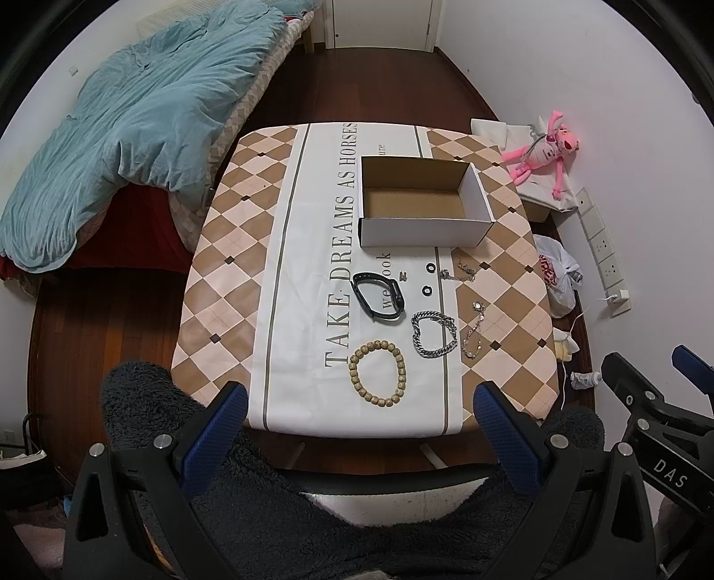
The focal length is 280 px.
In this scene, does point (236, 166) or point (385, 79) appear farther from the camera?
point (385, 79)

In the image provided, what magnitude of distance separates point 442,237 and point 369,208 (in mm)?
123

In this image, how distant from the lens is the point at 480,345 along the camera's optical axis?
0.342 m

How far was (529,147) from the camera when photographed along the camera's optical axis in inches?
29.17

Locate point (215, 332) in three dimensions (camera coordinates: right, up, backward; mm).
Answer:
(-199, -40, -345)

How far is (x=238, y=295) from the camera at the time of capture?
1.191ft

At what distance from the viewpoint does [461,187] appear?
40.6cm

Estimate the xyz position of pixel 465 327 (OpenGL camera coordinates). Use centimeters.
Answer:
(14.4, -3.3, -35.1)

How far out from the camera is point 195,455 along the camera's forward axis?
0.210 ft

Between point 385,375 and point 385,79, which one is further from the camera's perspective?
point 385,79

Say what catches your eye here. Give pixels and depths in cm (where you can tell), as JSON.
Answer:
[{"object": "tiny clasp", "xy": [404, 277], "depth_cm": 37.3}, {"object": "silver chain bracelet", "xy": [434, 333]}, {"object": "checkered cloth", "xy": [223, 250], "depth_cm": 38.7}, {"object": "black wristband", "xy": [378, 297], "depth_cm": 36.5}, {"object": "teal quilt", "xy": [130, 125]}, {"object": "empty white cardboard box", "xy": [422, 232], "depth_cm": 35.2}]

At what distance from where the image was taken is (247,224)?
15.87 inches

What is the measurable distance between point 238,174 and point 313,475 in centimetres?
53.0

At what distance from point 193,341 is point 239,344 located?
0.256 ft

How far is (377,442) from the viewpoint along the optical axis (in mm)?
687

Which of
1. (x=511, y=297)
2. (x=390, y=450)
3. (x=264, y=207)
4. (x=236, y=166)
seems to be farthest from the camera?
(x=390, y=450)

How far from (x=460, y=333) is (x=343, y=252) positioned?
0.648ft

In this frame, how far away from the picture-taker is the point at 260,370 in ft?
1.081
